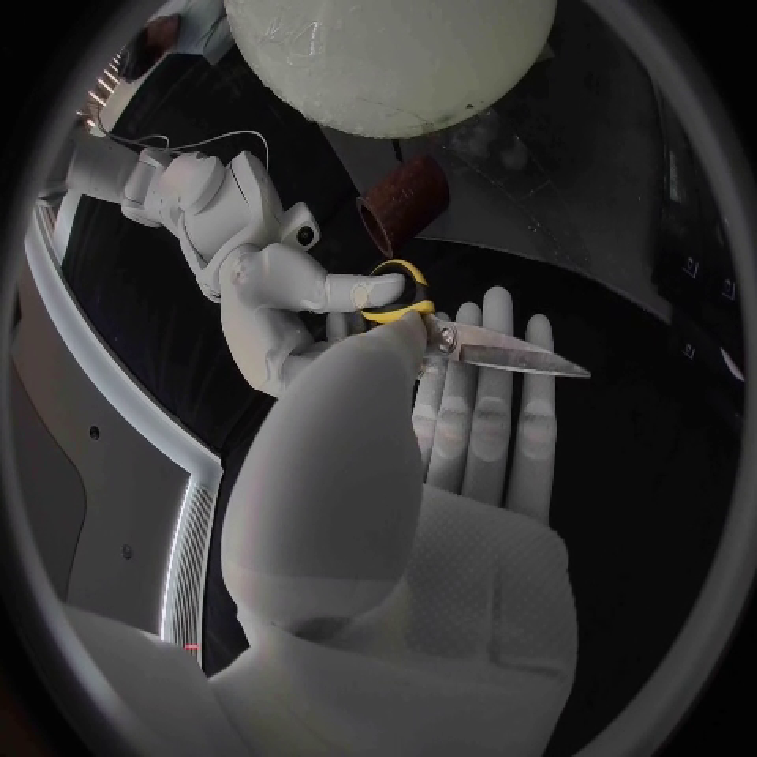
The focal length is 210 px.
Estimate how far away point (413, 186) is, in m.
0.23
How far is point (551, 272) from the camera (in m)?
0.17
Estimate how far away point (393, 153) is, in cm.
28.2
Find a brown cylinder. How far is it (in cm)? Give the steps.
Pixel: (402, 204)
Opposite edges: (385, 177), (425, 226)
Apparent size = √((425 − 385)² + (226 − 177)²) = 63 px
True size ≈ 7.4 cm
Distance from the camera = focal length × true size / apparent size = 210 × 7.4 / 63 = 24.7 cm
